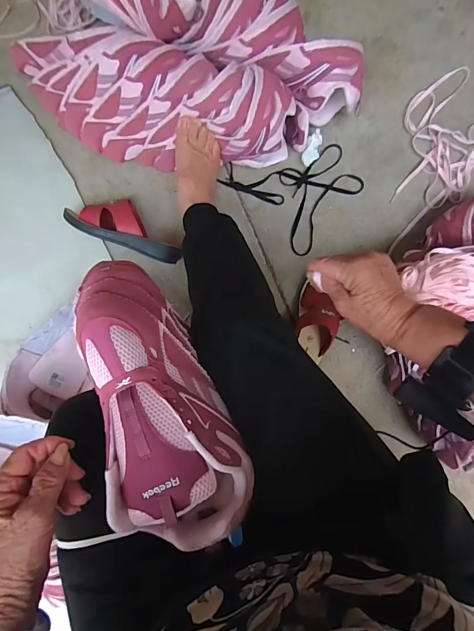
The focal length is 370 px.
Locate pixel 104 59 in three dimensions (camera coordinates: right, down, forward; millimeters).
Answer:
(-210, -405, 580)

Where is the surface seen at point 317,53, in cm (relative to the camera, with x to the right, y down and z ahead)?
(12.5, -40.7, 56.9)

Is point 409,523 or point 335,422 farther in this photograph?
point 335,422

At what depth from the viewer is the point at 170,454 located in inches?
12.35

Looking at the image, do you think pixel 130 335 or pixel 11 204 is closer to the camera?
pixel 130 335

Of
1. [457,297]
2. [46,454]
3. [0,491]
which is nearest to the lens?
[0,491]

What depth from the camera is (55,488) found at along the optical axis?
0.293 meters

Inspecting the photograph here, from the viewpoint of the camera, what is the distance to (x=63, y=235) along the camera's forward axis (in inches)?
29.76

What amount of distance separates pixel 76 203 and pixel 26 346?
31.9 centimetres

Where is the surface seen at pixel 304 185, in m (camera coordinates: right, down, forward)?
(0.131, -0.252, 0.709)

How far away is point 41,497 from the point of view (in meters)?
0.280

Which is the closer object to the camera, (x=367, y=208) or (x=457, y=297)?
(x=457, y=297)

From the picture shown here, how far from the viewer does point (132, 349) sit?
34.3 cm

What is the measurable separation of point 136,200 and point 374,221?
47.5 cm

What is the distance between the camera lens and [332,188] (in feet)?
2.318

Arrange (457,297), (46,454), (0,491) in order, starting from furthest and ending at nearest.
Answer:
(457,297)
(46,454)
(0,491)

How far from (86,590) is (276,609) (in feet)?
0.638

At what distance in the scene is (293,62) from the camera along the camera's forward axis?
1.925 ft

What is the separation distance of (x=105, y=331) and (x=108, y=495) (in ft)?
0.461

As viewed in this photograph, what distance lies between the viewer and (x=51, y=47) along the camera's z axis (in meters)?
0.634

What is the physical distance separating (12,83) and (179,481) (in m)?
0.839

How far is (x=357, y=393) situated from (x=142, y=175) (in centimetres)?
60.6

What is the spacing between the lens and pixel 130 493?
0.316 m
